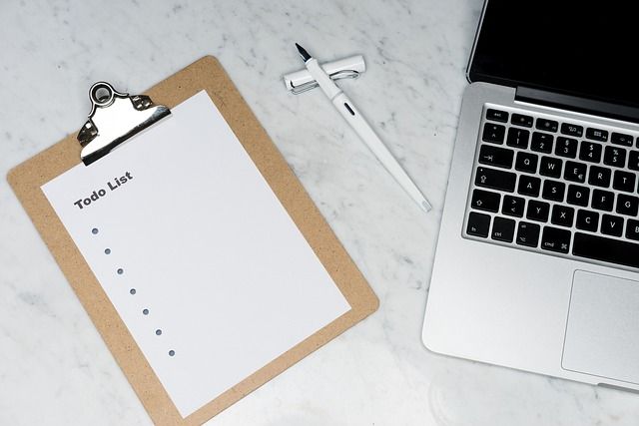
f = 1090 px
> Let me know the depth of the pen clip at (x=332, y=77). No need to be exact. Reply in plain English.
The depth is 87cm.
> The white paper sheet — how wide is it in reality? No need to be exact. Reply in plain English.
About 15cm across.
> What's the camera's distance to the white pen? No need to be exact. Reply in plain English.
About 85cm.
